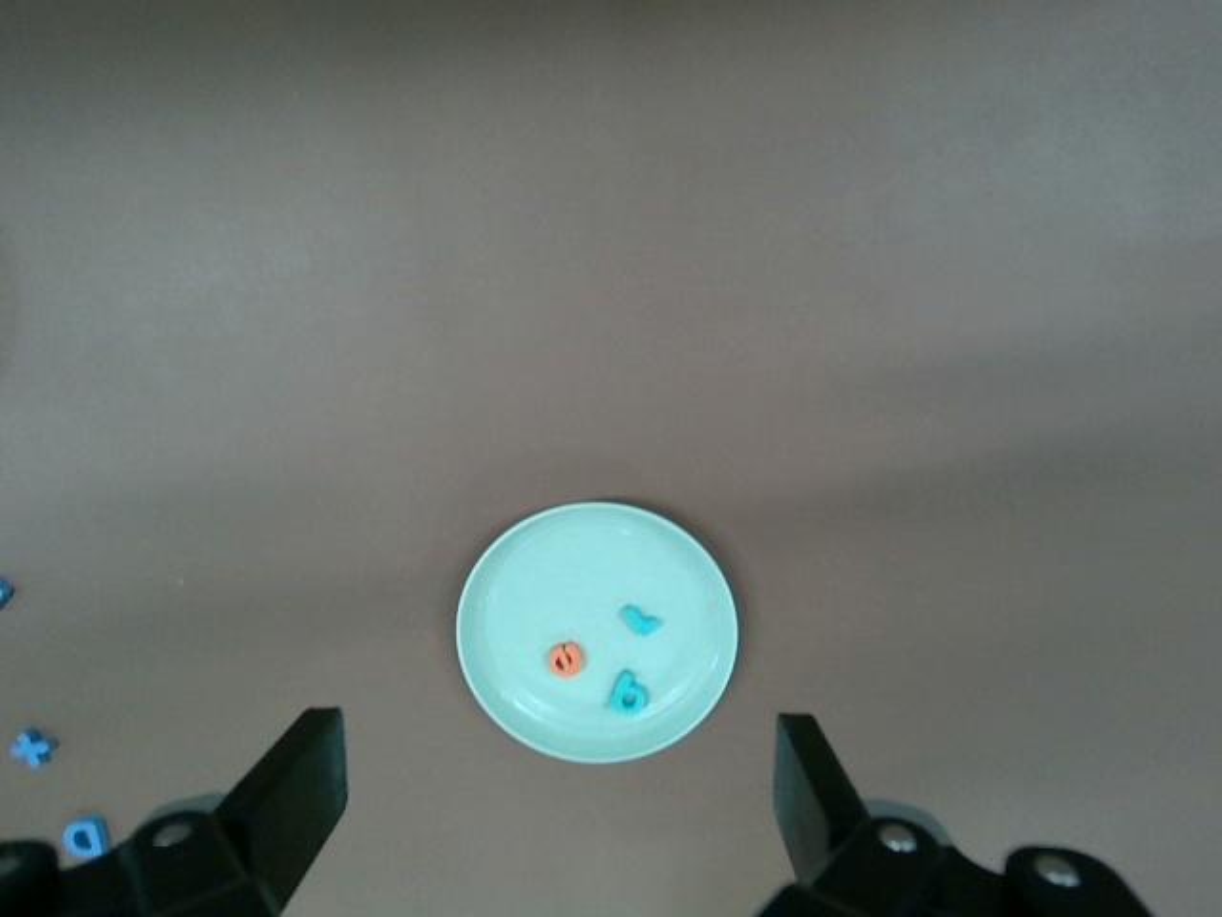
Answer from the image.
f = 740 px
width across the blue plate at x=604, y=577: 198 millimetres.
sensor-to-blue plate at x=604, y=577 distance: 532 millimetres.
